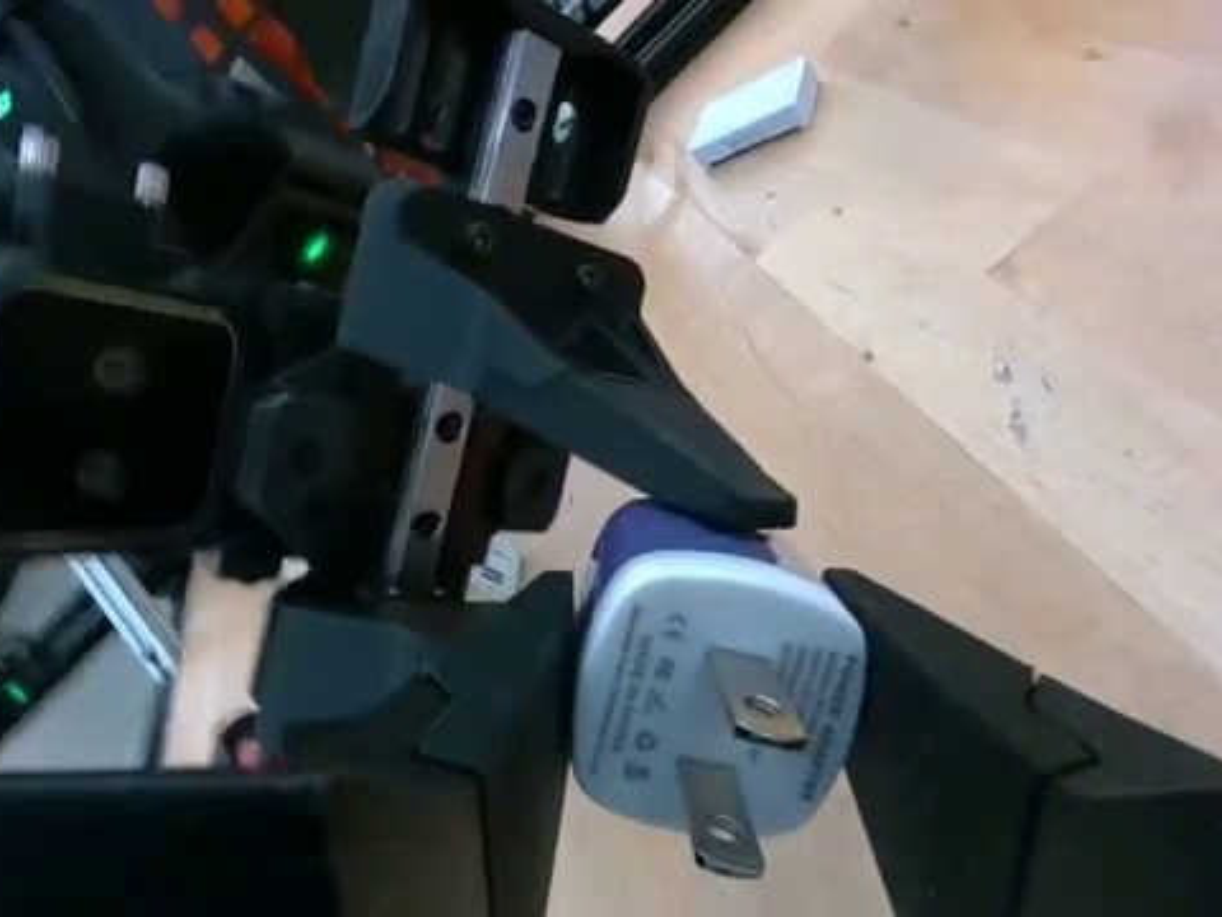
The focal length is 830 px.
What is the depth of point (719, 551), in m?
0.093
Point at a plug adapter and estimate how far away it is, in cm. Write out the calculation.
Pixel: (724, 658)
Edges: (582, 654), (848, 741)
Size in the image = sqrt((848 - 582)^2 + (741 - 654)^2) = 280 px
True size ≈ 3.1 cm
Depth = focal length * true size / size in the image = 830 * 3.1 / 280 = 9.2 cm
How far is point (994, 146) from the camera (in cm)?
30.1
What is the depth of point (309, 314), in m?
0.158
